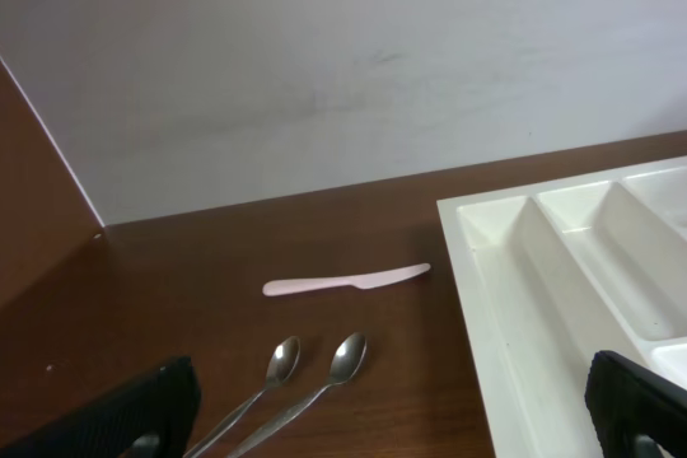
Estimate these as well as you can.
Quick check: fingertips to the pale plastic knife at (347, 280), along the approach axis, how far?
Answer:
28.2 centimetres.
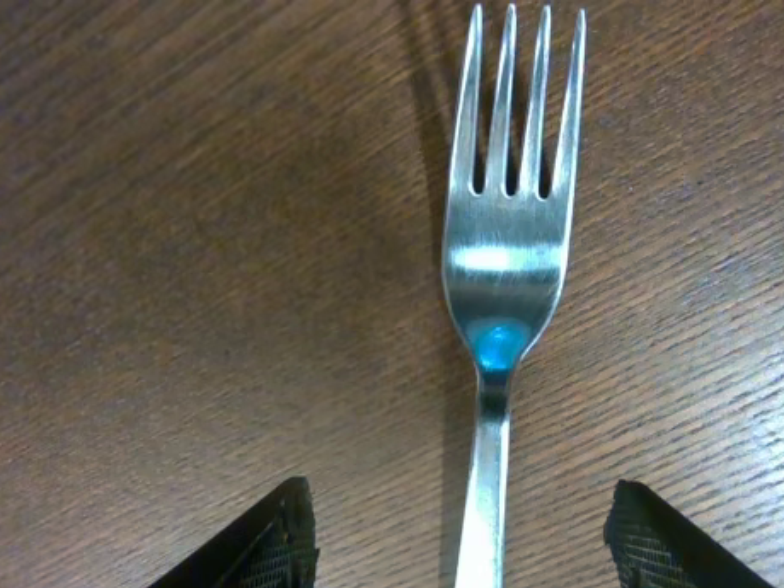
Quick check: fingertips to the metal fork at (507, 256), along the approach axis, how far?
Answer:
3.7 centimetres.
